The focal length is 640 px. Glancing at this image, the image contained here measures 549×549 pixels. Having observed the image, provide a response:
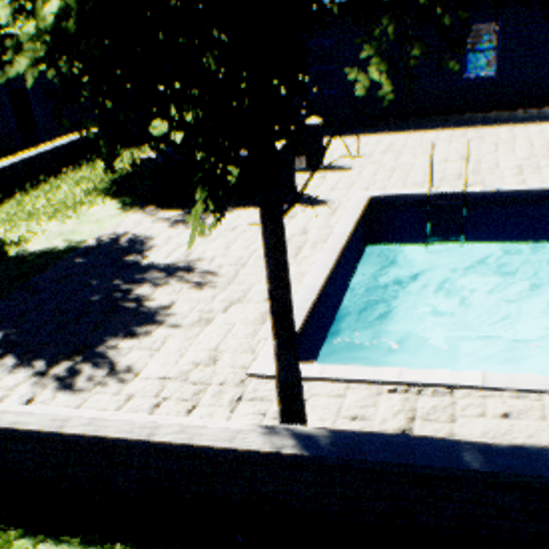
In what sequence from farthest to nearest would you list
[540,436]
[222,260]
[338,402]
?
[222,260], [338,402], [540,436]

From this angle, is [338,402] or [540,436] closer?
[540,436]

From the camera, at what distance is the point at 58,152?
21.0 meters

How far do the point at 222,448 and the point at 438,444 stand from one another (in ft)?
5.09

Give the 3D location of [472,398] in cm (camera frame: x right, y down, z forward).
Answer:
(197, 126, 639)

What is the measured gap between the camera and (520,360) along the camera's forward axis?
11.8 meters

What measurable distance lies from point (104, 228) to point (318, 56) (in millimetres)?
21713

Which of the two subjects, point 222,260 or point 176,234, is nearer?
point 222,260

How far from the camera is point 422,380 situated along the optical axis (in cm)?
670

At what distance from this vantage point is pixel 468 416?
240 inches

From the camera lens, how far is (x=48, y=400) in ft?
23.3

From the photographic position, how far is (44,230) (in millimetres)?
14374

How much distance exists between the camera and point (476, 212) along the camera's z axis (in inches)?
540

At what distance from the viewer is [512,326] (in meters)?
13.2

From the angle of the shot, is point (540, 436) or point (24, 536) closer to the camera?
point (24, 536)

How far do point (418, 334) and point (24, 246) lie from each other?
27.4ft

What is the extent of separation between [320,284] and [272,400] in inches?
127

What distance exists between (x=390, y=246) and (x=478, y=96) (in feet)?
33.3

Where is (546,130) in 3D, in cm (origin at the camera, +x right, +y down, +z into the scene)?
(720, -361, 1874)

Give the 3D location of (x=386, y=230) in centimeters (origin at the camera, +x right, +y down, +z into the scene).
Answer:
(236, -82, 1431)

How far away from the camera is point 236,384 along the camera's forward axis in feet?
23.2

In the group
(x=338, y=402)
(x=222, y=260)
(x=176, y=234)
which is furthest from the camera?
(x=176, y=234)

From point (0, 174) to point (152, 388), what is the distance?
1330 cm
